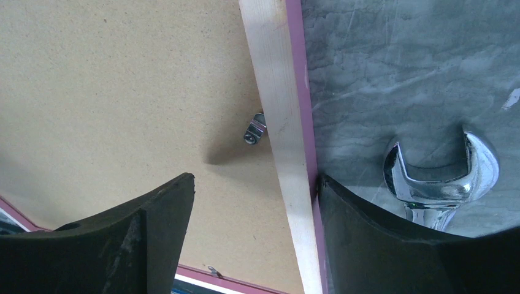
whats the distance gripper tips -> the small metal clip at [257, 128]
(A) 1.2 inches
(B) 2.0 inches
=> (A) 1.2 inches
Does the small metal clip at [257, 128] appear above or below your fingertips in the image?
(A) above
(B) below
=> (A) above
